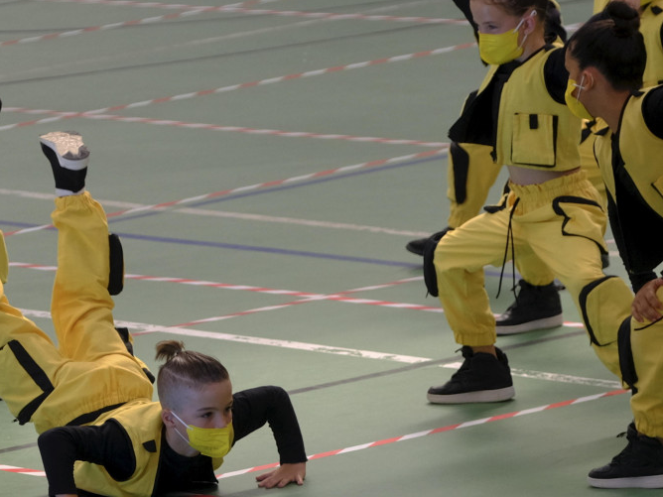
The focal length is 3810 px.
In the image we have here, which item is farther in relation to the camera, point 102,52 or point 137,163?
point 102,52

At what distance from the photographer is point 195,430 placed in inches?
477

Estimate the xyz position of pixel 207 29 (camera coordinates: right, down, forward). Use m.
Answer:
(-0.99, -1.76, 30.53)

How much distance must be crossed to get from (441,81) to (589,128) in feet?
33.6

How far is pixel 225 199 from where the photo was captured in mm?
21211

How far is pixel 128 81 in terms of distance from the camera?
27.6 metres

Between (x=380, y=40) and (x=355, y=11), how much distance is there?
2049 mm

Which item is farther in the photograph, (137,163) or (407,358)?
(137,163)

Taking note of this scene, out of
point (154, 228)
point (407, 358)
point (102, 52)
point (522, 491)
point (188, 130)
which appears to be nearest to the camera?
point (522, 491)

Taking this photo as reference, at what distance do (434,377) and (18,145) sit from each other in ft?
31.7

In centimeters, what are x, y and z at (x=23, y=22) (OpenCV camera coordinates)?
(-259, -190, 3194)

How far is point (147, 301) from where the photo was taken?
1782 cm

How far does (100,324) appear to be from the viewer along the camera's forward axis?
549 inches

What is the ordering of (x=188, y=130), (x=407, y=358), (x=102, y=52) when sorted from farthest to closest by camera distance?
(x=102, y=52) > (x=188, y=130) > (x=407, y=358)

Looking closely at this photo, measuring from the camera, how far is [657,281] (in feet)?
40.1

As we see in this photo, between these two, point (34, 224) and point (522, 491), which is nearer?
point (522, 491)

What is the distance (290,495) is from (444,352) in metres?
3.18

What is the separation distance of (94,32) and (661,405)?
61.8 ft

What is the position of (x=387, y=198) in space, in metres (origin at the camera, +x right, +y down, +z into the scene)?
(0.31, -0.27, 20.82)

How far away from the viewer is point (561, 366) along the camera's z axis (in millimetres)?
15361

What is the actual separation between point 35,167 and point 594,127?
27.2 ft

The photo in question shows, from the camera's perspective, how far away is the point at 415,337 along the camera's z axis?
641 inches

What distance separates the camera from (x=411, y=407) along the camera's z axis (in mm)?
14548
